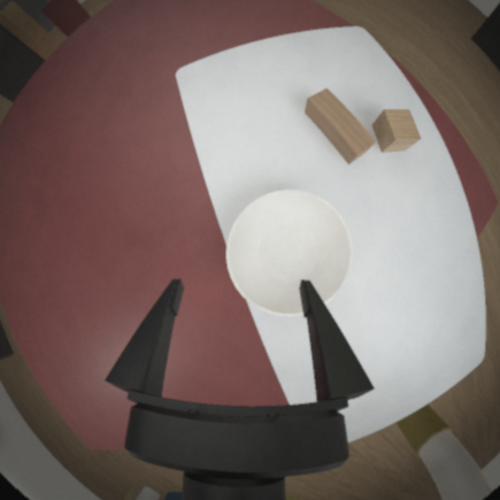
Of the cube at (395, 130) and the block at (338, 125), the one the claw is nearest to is the block.
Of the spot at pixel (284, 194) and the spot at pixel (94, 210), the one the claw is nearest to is the spot at pixel (284, 194).
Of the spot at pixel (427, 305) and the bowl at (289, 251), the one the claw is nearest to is the bowl at (289, 251).
